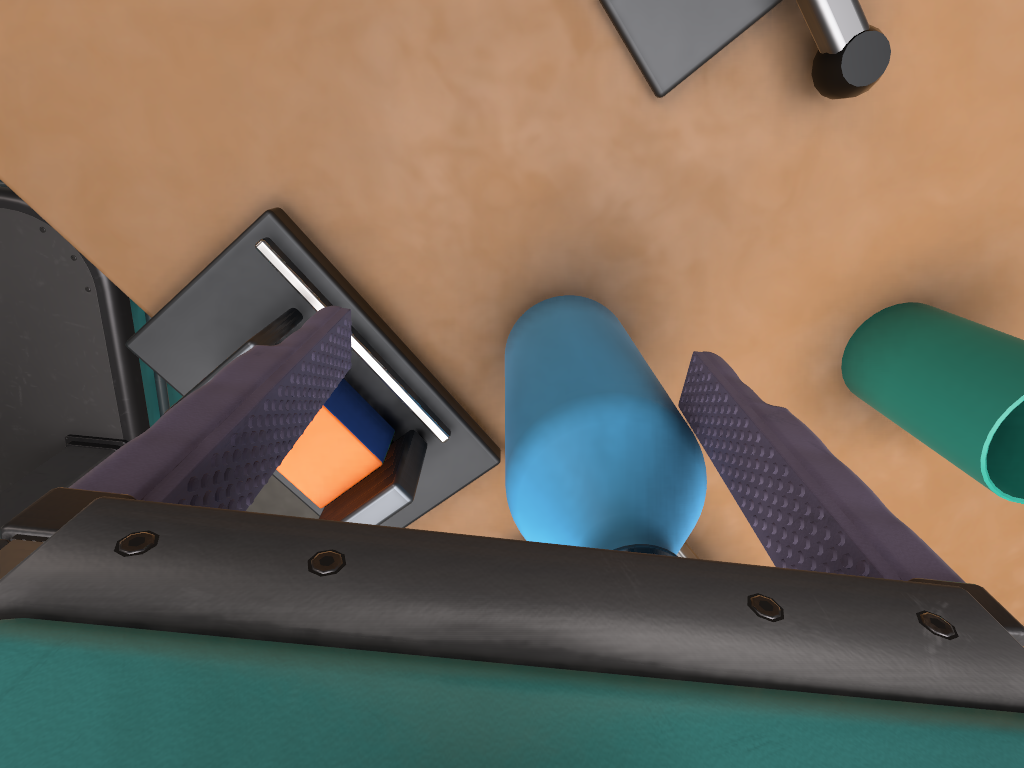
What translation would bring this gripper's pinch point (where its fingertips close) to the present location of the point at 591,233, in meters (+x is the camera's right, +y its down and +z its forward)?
(0.042, -0.076, 0.101)

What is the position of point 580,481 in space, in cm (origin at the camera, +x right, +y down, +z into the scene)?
(2.2, 3.1, 17.4)

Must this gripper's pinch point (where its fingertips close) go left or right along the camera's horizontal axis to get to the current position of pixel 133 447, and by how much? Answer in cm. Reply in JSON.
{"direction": "left", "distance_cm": 7.7}

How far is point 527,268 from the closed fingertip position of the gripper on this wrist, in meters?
0.123

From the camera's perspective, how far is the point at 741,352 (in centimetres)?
34.0

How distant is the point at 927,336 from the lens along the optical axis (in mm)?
290

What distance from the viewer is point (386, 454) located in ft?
1.025

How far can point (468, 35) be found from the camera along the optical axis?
0.270 meters

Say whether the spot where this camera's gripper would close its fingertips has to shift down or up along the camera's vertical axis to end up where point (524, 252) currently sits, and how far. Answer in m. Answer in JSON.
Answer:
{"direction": "up", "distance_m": 0.066}

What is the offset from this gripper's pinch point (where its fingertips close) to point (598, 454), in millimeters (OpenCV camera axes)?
(25, 33, -32)

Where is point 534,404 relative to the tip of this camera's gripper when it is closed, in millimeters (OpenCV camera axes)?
(5, 18, 0)

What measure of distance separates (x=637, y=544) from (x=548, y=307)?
6.90 inches

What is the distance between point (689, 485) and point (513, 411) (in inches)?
3.06

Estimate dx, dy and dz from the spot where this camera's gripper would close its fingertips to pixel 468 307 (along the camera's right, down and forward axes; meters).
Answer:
(-0.029, -0.036, 0.118)

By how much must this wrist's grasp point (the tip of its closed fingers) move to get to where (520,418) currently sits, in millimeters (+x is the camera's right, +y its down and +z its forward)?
(0, 23, 4)

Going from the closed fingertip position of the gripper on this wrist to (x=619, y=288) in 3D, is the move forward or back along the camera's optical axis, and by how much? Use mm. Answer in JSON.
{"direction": "forward", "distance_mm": 114}

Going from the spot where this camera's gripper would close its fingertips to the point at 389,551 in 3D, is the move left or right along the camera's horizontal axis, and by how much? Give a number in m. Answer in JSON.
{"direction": "left", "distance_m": 0.020}

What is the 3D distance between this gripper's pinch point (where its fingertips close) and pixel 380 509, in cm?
13.2

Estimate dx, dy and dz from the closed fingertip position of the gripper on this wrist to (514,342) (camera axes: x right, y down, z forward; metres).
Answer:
(-0.002, -0.013, 0.089)

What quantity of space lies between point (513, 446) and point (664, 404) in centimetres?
5.7
